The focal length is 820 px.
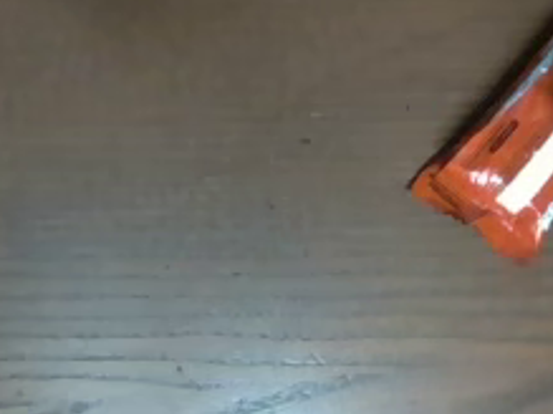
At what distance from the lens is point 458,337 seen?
310 millimetres

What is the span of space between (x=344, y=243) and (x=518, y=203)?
0.065 meters

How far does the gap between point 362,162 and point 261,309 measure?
2.56 inches

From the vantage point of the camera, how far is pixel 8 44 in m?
0.284

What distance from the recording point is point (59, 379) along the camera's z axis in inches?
11.70

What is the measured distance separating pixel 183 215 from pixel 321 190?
50 mm

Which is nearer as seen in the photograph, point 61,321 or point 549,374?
point 61,321

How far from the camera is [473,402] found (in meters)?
0.314

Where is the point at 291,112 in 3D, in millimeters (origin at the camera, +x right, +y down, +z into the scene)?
(6, -34, 295)

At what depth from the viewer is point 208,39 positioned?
0.290 metres

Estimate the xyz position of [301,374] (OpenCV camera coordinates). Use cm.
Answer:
(1.0, 6.3, 30.6)

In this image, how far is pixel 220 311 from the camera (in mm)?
300

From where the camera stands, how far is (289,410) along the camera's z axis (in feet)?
1.006

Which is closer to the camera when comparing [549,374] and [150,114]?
[150,114]

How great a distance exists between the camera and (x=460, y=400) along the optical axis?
12.32 inches

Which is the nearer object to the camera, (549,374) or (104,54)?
(104,54)

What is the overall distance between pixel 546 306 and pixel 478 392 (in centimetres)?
4.3

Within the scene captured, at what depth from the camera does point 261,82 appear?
11.55 inches

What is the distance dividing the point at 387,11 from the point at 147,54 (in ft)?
0.282

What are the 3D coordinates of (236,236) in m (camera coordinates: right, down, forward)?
(-0.014, 0.011, 0.298)

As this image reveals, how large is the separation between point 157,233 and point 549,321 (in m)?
0.154
